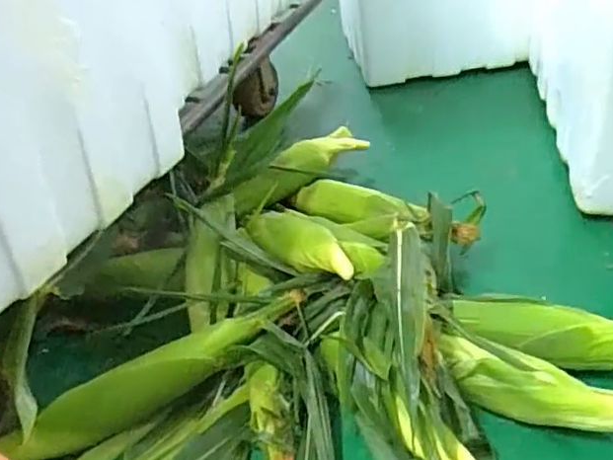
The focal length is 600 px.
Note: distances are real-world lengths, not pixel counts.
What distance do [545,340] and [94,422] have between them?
45.8 centimetres

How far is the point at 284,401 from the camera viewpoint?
59.6 centimetres

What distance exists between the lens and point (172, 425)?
61.8cm

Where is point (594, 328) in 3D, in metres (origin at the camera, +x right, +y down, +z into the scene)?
(0.282, 0.096, 0.580)

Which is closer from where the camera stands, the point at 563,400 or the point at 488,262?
the point at 563,400

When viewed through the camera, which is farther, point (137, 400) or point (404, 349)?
point (137, 400)

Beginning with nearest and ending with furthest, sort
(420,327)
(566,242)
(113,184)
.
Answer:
(420,327) → (113,184) → (566,242)

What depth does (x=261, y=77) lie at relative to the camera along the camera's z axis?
1.139 metres

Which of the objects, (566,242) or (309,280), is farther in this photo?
(566,242)

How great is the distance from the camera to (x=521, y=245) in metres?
0.860

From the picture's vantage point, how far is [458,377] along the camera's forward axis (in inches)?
22.56

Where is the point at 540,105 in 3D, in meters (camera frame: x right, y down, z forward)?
(0.415, -0.222, 1.055)

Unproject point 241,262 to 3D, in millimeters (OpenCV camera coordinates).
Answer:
(-76, 38, 713)

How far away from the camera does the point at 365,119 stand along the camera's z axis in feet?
3.843

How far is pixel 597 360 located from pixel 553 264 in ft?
0.749

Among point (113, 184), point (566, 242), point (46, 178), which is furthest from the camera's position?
point (566, 242)

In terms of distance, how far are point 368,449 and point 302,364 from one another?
0.104m

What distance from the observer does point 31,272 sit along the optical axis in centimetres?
54.1

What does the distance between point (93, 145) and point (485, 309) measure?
42.9 centimetres

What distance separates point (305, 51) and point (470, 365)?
98.8cm

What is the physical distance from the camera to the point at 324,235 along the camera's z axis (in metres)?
0.665

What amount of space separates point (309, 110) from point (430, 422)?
87.8cm

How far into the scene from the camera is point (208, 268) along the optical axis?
0.727 meters
